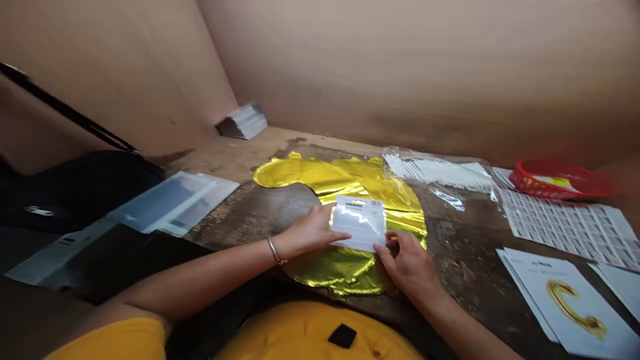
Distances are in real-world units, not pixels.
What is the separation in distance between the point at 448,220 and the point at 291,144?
0.54 metres

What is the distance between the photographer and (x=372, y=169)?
491 mm

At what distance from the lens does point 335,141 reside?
23.48 inches

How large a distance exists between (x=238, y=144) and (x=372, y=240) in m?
0.57

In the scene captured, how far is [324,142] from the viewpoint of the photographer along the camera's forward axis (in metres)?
0.59

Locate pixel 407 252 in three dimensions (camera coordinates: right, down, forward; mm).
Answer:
(153, 154, 257)

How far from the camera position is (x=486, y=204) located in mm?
419

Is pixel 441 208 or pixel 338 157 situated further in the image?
pixel 338 157

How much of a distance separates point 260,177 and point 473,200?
584mm

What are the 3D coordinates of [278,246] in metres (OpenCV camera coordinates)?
(-0.050, 0.126, 0.229)

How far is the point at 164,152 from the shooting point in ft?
1.65

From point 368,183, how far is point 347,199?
0.10m

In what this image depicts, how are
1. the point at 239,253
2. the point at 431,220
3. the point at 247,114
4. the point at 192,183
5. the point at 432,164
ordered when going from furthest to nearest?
the point at 247,114 > the point at 432,164 > the point at 192,183 > the point at 431,220 > the point at 239,253

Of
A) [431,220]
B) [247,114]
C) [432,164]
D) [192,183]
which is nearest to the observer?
[431,220]

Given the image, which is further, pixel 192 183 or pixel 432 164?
pixel 432 164

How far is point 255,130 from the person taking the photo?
611 millimetres

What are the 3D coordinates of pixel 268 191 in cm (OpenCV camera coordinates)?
(-11.8, 4.0, 42.5)

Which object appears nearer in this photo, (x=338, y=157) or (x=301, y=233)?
(x=301, y=233)

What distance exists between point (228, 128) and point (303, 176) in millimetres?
401

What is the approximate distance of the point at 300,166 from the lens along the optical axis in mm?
501

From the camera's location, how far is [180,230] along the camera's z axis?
335 millimetres

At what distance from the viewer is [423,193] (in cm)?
43.1

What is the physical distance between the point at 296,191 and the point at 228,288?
10.65 inches
